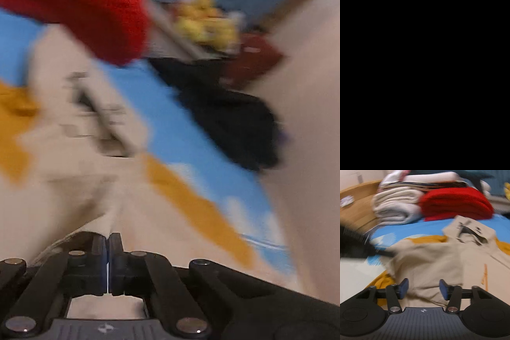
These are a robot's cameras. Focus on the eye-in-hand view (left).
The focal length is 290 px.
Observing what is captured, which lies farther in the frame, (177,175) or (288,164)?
(288,164)

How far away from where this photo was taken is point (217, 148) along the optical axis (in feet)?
3.581

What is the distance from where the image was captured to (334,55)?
1549mm

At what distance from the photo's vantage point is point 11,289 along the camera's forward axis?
7.1cm

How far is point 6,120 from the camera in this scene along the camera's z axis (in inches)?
13.06

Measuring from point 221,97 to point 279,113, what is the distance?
2.519 ft

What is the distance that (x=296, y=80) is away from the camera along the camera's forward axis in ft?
5.497

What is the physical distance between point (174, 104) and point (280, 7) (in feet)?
5.393

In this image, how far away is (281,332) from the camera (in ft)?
0.188

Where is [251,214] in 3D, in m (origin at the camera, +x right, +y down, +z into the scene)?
(0.289, 0.152, 0.981)

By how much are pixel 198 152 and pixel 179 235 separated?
1.350 ft

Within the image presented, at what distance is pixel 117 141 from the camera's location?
525 mm

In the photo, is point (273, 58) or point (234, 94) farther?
point (273, 58)

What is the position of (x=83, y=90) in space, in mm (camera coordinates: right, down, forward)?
(-154, -146, 493)

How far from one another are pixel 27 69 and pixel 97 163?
241 mm

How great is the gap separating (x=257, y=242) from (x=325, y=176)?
32.73 inches

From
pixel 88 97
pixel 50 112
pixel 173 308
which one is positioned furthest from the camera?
pixel 88 97

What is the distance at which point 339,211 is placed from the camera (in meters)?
1.327

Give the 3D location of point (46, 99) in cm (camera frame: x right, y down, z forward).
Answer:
(-18.3, -10.8, 40.0)

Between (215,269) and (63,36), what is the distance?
0.635 m

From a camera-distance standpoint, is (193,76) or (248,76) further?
(248,76)

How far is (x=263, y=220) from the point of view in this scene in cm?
104.0

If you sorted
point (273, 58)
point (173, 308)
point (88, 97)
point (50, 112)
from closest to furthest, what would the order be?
point (173, 308)
point (50, 112)
point (88, 97)
point (273, 58)
